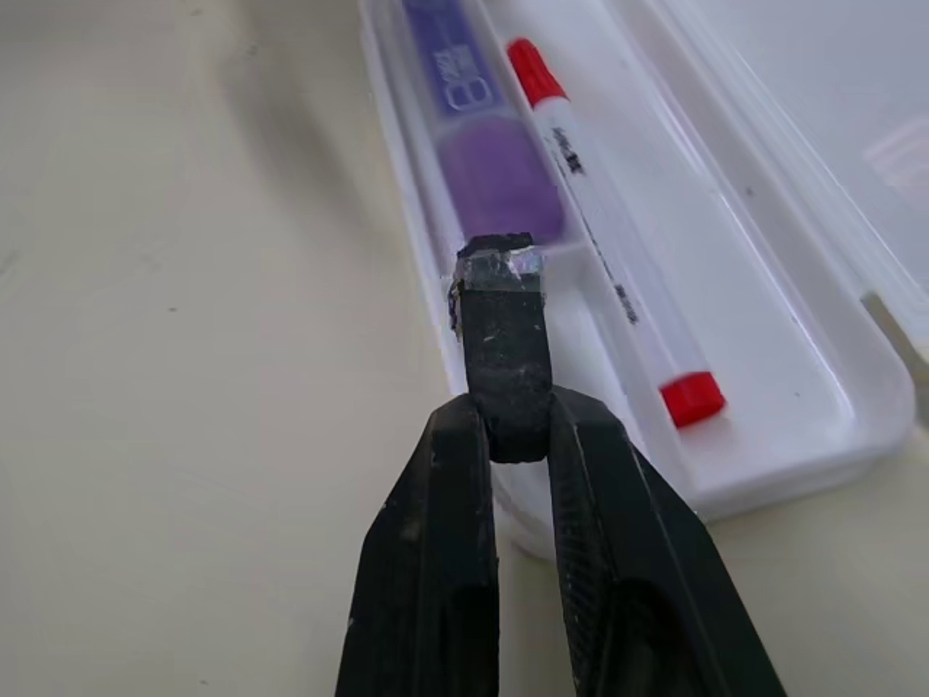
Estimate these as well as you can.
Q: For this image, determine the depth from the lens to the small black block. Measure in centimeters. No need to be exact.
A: Close to 10 centimetres.
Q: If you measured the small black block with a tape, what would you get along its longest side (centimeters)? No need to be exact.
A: About 4 centimetres, I think.
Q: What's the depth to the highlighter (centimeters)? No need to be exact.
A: I'd estimate 15 centimetres.
